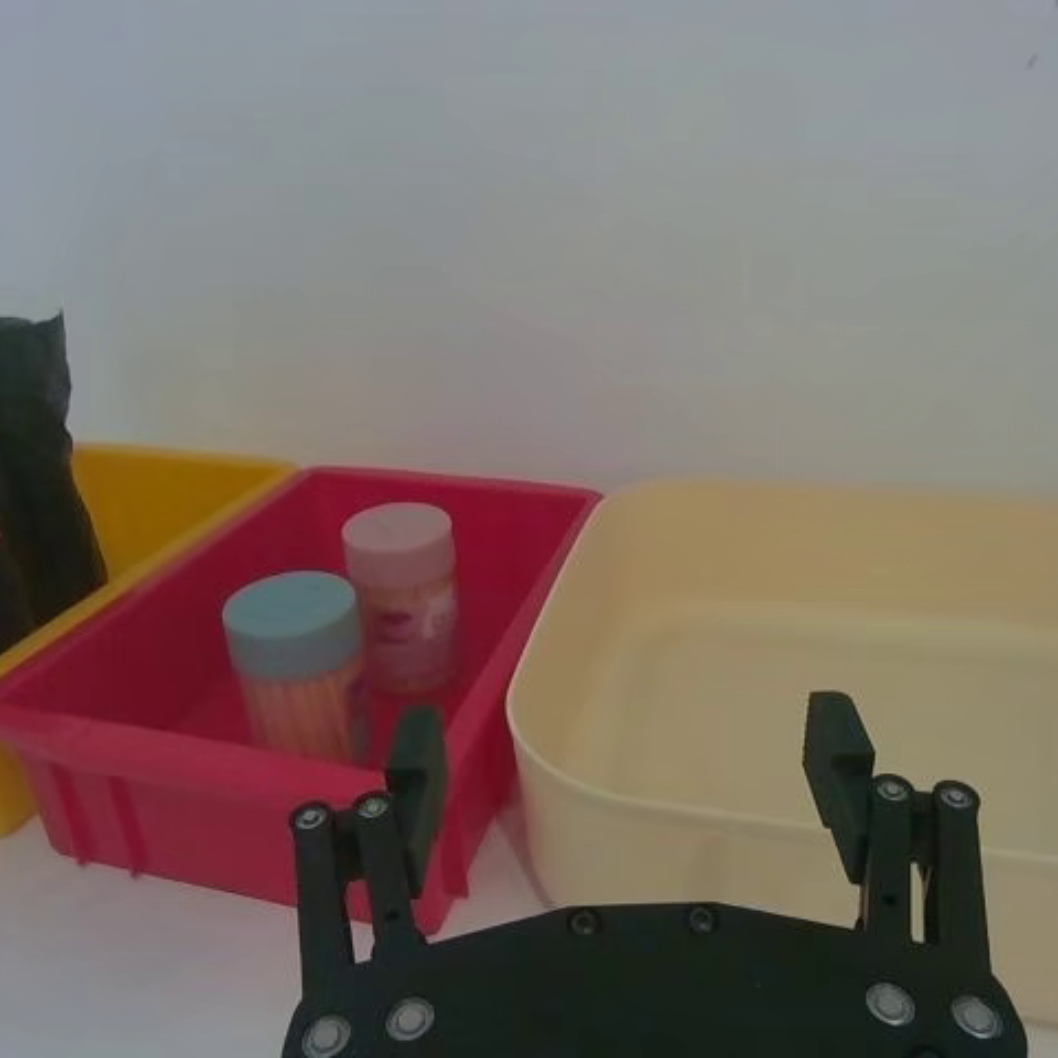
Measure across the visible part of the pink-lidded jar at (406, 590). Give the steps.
Actual size ≈ 8.9 cm
Edges: (392, 503), (423, 690)
Size in the image = sqrt((423 - 392)^2 + (690 - 503)^2) = 190 px
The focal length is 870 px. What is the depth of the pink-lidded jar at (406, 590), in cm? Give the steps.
Distance from the camera = focal length * actual size / size in the image = 870 * 8.9 / 190 = 40.8 cm
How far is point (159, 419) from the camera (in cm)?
61.6
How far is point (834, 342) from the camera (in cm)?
46.8
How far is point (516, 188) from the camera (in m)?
0.483
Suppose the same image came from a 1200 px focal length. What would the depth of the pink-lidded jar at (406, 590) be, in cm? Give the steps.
Distance from the camera = focal length * actual size / size in the image = 1200 * 8.9 / 190 = 56.2 cm
